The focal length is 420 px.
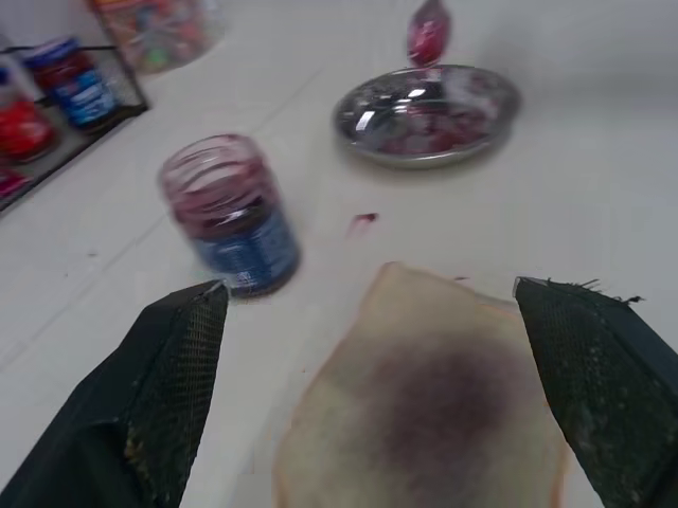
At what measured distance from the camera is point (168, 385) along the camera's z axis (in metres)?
0.067

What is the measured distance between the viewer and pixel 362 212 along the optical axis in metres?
0.288

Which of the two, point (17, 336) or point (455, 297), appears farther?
point (17, 336)

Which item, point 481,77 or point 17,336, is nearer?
point 17,336

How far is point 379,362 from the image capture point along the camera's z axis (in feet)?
0.632

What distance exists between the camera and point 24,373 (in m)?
0.245

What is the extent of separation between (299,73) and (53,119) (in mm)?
284

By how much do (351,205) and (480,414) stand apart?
0.550ft

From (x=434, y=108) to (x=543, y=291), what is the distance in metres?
0.294

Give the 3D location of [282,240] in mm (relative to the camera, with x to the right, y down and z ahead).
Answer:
(-30, -8, 232)

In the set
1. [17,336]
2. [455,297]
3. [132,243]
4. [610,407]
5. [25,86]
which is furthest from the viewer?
[25,86]

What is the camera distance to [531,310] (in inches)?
3.71

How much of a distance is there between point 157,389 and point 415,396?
0.445 ft

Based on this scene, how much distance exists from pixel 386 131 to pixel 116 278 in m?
0.232

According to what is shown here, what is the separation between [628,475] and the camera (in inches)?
2.51

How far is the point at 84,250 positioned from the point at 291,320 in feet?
0.623

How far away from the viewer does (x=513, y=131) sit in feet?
1.055

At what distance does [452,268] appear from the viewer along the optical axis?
242 millimetres

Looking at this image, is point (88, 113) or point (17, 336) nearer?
point (17, 336)

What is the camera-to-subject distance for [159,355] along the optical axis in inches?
2.55

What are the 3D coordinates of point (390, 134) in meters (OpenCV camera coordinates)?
(0.042, -0.097, 0.340)

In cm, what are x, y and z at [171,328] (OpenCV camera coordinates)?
(-2.8, 1.2, 7.0)

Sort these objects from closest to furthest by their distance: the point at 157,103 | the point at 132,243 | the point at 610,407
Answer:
the point at 610,407
the point at 132,243
the point at 157,103
